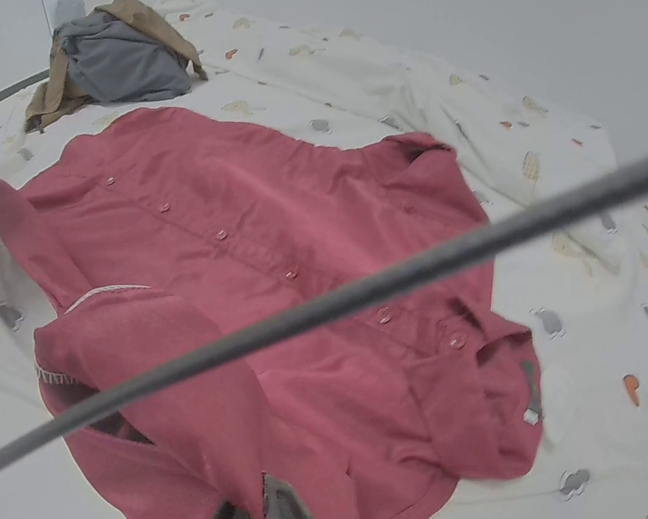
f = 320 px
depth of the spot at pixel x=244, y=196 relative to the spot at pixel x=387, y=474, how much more 0.185 m
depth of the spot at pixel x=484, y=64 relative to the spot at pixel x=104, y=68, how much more 0.355 m
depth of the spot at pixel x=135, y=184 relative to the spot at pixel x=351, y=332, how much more 0.110 m
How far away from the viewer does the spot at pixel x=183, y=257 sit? 0.290 m
